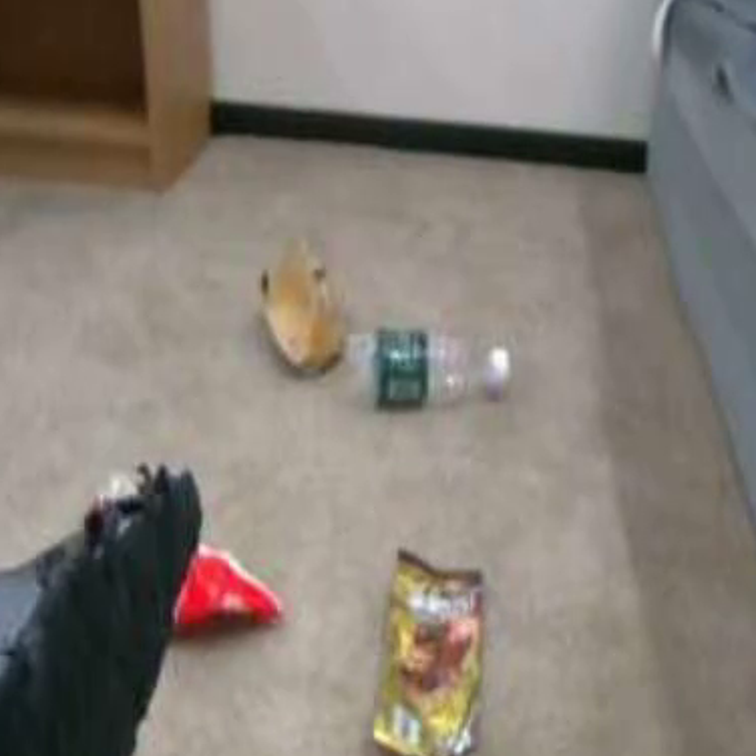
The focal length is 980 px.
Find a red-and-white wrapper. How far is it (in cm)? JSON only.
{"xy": [216, 590], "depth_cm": 75.7}
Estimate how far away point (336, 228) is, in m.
1.498
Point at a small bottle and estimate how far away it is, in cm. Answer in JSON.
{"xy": [423, 366], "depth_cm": 106.9}
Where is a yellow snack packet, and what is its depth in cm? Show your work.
Position in the image: (435, 660)
Endpoints: (382, 657), (484, 670)
Span in pixels = sqrt((484 - 382)^2 + (670 - 657)^2) = 103 px
Actual span: about 7.9 cm
Distance from the camera = focal length * actual span / span in pixels = 980 * 7.9 / 103 = 75.2 cm
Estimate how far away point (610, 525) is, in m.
0.951
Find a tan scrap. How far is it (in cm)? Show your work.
Position in the image: (304, 314)
Endpoints: (277, 264), (329, 368)
Span in pixels = sqrt((329 - 277)^2 + (368 - 264)^2) = 116 px
Actual span: about 14.5 cm
Distance from the camera = focal length * actual span / span in pixels = 980 * 14.5 / 116 = 122.5 cm
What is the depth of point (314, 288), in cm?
116.2
